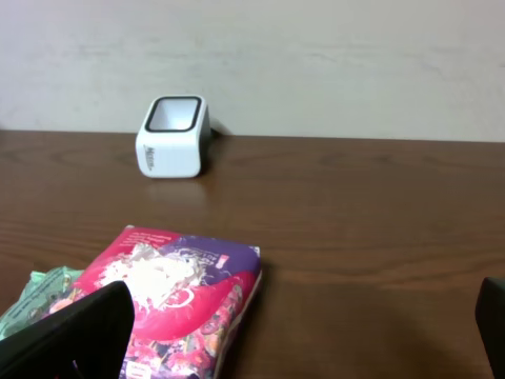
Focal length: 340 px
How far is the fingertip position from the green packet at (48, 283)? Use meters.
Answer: 0.274
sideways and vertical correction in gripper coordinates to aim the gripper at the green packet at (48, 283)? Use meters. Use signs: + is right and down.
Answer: (-0.204, 0.113)
